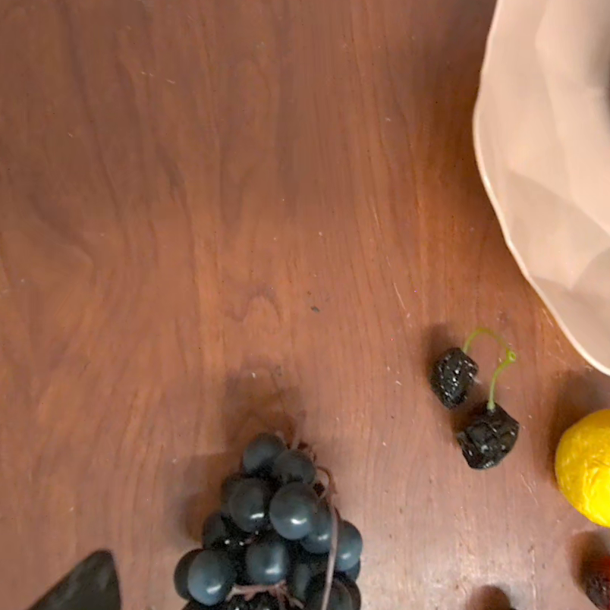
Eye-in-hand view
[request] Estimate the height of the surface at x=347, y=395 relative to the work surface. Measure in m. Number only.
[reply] 0.000
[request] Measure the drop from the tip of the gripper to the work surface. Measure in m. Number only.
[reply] 0.169
